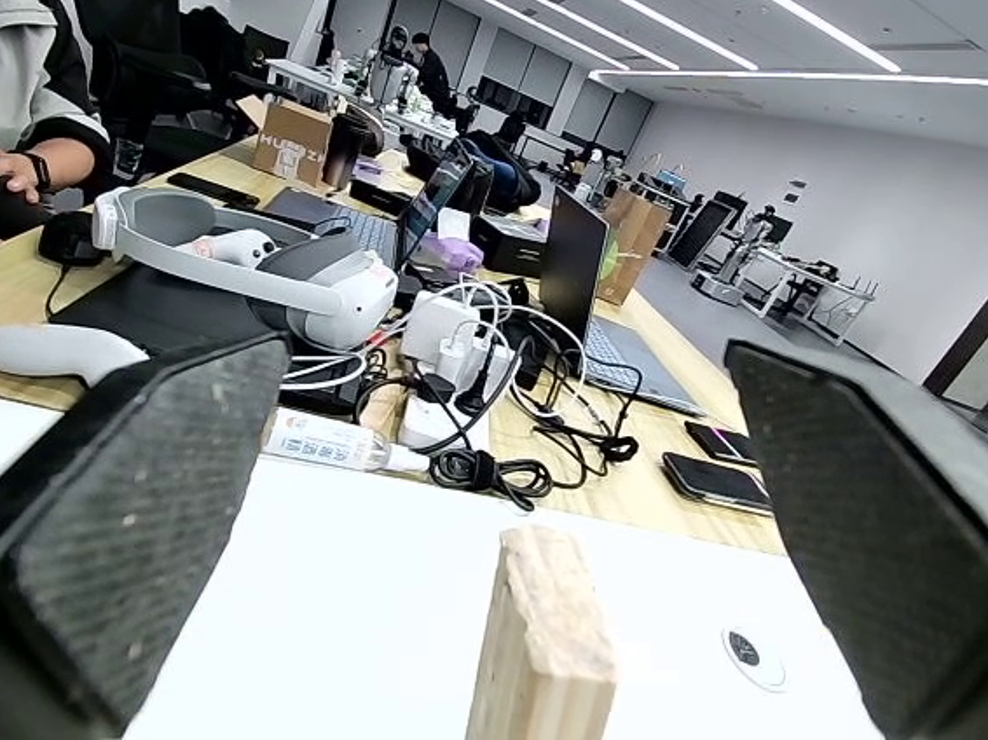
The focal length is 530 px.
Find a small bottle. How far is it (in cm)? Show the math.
Location: (311, 438)
Edge pixels: (344, 467), (352, 425)
Apparent size = sqrt((352 - 344)^2 + (467 - 425)^2) = 43 px
True size: about 3.5 cm
Distance from the camera = focal length * true size / apparent size = 530 * 3.5 / 43 = 43.1 cm
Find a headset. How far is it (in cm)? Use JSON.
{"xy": [323, 290], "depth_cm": 50.5}
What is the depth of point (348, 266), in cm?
54.7
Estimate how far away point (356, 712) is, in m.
0.288
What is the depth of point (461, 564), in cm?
40.4
